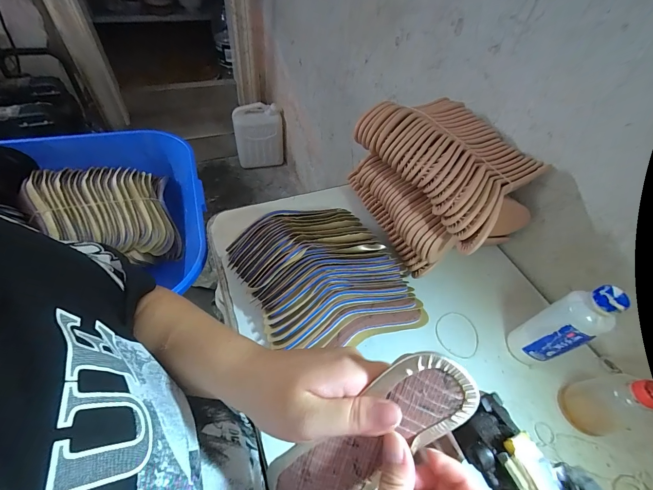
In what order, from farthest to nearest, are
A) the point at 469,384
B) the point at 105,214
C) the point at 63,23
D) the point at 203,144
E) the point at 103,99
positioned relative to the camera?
the point at 203,144 → the point at 103,99 → the point at 63,23 → the point at 105,214 → the point at 469,384

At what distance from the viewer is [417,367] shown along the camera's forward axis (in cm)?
18.9

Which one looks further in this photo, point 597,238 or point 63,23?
point 63,23

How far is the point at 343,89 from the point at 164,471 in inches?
42.41

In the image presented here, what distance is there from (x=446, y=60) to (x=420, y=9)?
115mm

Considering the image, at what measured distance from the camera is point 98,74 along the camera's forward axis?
1.42 m

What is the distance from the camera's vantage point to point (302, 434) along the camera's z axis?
0.19 metres

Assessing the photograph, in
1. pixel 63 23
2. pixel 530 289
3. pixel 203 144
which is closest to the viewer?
pixel 530 289

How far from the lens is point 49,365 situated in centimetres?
16.6

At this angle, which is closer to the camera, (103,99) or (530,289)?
(530,289)

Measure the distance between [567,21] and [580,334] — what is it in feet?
1.33

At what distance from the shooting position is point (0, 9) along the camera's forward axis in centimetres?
111.4

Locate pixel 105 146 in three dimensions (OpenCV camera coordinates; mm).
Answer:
(-546, -242, 751)

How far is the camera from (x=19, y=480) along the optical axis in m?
0.14

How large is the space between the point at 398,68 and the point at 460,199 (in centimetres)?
48.9

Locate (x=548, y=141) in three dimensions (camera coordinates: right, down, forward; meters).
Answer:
(0.338, -0.159, 0.464)

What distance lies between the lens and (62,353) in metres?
0.17

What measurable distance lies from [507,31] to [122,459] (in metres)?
0.67

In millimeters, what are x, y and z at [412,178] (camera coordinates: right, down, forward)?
(124, -96, 440)

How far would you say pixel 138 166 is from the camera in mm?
779

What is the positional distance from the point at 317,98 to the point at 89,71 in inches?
42.05

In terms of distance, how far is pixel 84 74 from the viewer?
1373mm

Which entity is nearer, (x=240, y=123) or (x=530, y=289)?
(x=530, y=289)
